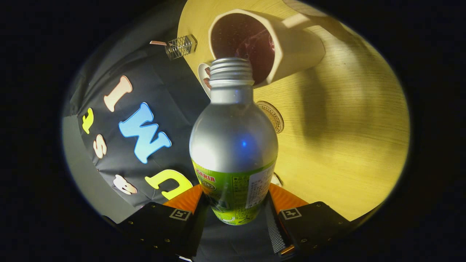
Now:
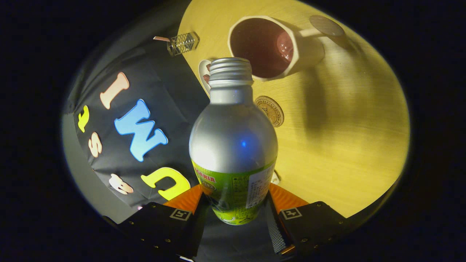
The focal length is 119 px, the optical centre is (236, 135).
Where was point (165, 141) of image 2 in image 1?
[168, 144]
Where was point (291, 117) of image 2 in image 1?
[291, 124]
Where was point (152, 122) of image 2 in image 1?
[155, 125]
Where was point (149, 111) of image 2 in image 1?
[153, 114]
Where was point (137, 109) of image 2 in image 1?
[141, 112]
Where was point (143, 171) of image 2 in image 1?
[147, 173]
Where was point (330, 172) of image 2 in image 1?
[331, 181]
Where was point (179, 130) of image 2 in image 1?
[182, 133]
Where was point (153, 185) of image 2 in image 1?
[156, 187]
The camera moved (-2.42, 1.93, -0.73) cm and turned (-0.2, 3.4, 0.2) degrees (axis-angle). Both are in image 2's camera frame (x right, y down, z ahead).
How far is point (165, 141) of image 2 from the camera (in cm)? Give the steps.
Match in image 1: (168, 144)
Lens distortion: too large to triangulate
Depth ≈ 62.0 cm
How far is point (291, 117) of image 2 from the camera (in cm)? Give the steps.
Match in image 1: (291, 124)
Lens distortion: too large to triangulate
Depth ≈ 26.6 cm
